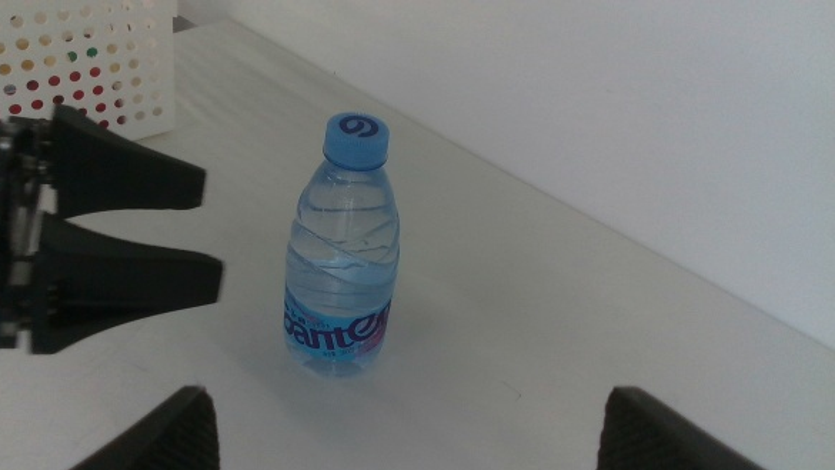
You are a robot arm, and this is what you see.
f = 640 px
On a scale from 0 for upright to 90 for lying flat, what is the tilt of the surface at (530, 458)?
90°
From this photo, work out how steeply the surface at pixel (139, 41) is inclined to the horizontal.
86°
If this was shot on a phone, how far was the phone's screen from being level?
51°
